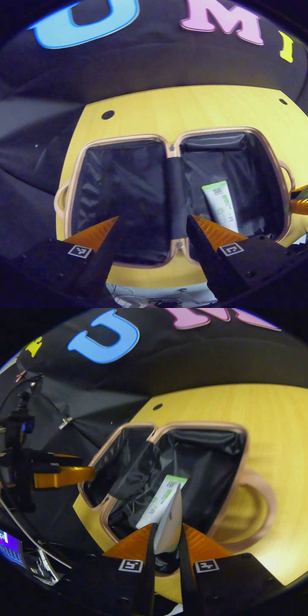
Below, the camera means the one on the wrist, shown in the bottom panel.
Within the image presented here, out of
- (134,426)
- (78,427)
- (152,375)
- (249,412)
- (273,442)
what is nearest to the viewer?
(273,442)

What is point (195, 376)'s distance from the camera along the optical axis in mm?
431

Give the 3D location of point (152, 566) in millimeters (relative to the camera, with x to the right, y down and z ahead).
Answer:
(-3, 73, 60)

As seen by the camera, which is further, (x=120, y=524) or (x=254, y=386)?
(x=254, y=386)

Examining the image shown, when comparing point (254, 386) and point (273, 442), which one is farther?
point (254, 386)

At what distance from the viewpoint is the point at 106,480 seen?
42.3 cm

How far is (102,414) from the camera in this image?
28.10 inches

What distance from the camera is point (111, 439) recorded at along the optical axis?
45.3 centimetres

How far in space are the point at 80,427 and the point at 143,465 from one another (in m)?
0.58

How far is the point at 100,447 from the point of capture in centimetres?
79.1

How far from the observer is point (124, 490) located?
0.950 feet

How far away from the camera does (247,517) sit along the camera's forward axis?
174 millimetres

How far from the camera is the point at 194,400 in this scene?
0.47 meters

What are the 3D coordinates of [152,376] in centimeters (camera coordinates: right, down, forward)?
(-1.8, -43.5, 49.5)

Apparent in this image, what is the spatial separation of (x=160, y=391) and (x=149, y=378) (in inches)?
4.63

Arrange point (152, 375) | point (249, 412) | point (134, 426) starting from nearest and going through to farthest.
point (249, 412), point (134, 426), point (152, 375)

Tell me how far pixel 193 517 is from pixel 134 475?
0.525 feet

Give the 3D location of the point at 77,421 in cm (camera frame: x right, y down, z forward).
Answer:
(-43.1, -26.1, 65.0)

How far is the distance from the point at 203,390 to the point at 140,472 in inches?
18.64

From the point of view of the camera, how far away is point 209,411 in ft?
1.26

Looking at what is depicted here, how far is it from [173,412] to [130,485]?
0.36 metres

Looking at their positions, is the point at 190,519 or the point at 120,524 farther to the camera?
the point at 120,524

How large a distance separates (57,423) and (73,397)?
19.7cm
